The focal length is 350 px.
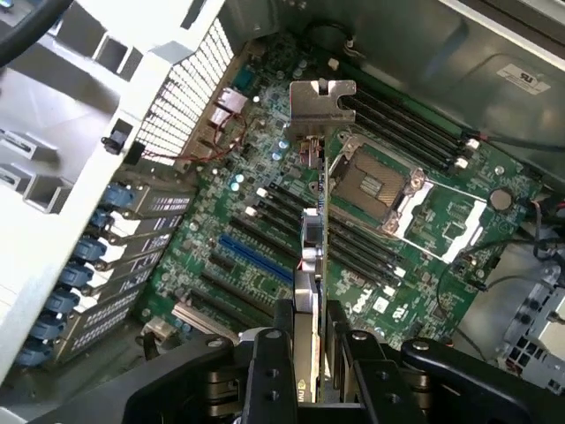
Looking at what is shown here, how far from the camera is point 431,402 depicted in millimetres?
98

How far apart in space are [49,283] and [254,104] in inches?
9.02

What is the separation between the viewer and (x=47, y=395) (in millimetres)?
224

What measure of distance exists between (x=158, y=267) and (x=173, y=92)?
185mm

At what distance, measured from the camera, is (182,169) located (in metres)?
0.314

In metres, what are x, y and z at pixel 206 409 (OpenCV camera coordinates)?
(-0.021, 0.055, 0.097)

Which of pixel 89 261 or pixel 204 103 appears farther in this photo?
pixel 204 103

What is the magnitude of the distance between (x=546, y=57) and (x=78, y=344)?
0.355 meters

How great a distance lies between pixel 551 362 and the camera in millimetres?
290

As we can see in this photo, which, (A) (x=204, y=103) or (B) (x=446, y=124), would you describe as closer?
(A) (x=204, y=103)

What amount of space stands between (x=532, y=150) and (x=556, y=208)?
5.4cm

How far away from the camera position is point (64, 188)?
327mm

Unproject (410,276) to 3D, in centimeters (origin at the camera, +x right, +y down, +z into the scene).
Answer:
(12.3, 5.9, 33.3)

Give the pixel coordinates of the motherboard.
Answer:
(388, 292)

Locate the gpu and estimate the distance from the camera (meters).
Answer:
(311,256), 0.153 meters

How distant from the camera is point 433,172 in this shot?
33.0 centimetres

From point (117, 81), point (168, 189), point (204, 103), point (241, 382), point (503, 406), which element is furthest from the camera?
point (117, 81)

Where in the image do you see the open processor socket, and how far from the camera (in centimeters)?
(375, 189), 33.1 centimeters

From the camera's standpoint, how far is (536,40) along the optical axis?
182 millimetres

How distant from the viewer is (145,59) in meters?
0.188
